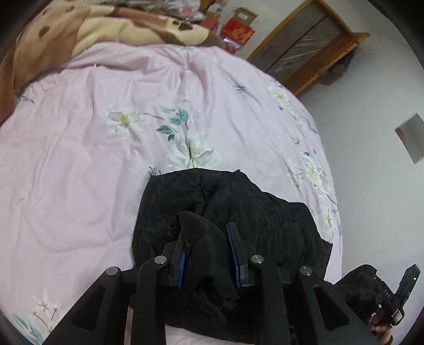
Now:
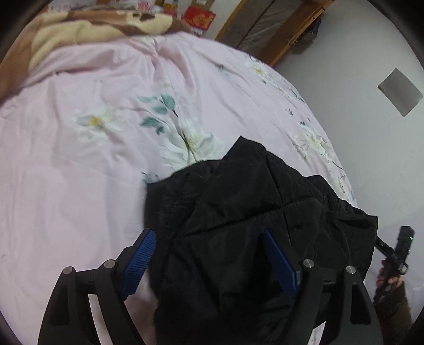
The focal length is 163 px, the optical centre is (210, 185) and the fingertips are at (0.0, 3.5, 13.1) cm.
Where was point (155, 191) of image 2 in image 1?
[154, 181]
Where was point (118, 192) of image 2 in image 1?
[129, 176]
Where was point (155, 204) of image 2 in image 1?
[151, 189]
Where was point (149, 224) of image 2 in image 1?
[143, 202]
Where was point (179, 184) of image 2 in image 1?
[171, 179]
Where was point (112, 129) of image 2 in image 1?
[134, 128]
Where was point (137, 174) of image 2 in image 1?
[145, 167]
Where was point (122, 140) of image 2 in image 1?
[140, 139]
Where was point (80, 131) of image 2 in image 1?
[110, 124]
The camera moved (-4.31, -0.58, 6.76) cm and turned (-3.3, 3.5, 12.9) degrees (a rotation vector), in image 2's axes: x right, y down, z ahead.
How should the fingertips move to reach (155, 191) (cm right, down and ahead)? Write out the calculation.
Same point in image 1: (154, 181)
Lens distortion: small
Corrected for the turn = (154, 181) rotated by (3.3, -3.5, -12.9) degrees = (142, 186)
Parallax in x = 142 - 155 = -13 px
Pixels from centre = 142 - 210 = -68 px
Depth = (focal length * move right - pixels from centre * move ahead) / parallax = (163 * (-4.31) - (-68) * 6.76) / (-13) = (-702.53 - (-459.68)) / (-13) = -242.85 / (-13) = 18.7 cm
Right of the camera ≈ -6.5 cm
Down from the camera ≈ 0.7 cm
Offset = (right, down, depth) - fingertips = (-6.5, 0.7, 18.7) - (0.0, 3.5, 13.1) = (-6.5, -2.8, 5.6) cm
Between the fingers? no
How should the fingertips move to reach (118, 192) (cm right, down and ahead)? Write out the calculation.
Same point in image 1: (129, 176)
Lens distortion: too large to triangulate
Depth ≈ 19.2 cm
Right of the camera ≈ -12.1 cm
Down from the camera ≈ 0.9 cm
Offset = (right, down, depth) - fingertips = (-12.1, 0.9, 19.2) - (0.0, 3.5, 13.1) = (-12.1, -2.6, 6.1) cm
Between the fingers? no
